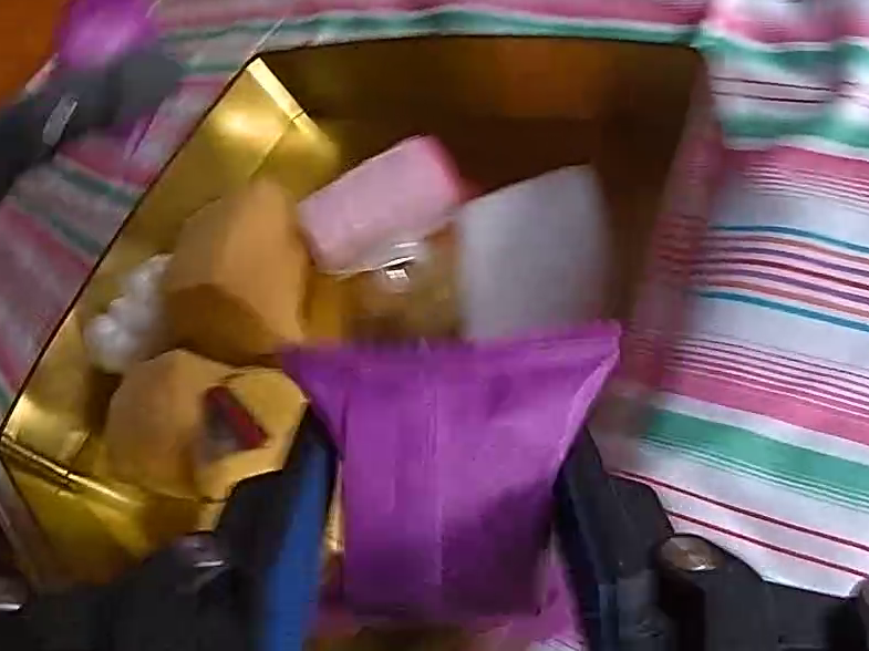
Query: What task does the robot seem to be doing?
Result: Moving items into or out of a box
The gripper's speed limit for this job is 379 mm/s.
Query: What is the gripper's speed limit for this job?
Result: 379 mm/s
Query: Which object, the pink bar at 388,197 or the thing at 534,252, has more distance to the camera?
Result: The pink bar.
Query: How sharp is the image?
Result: Blurry, with motion blur
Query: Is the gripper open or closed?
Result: The gripper is partly open, with its fingers on either side of a purple packet.
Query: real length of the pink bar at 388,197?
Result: 75 millimeters.
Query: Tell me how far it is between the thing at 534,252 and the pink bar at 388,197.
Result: 74 millimeters.
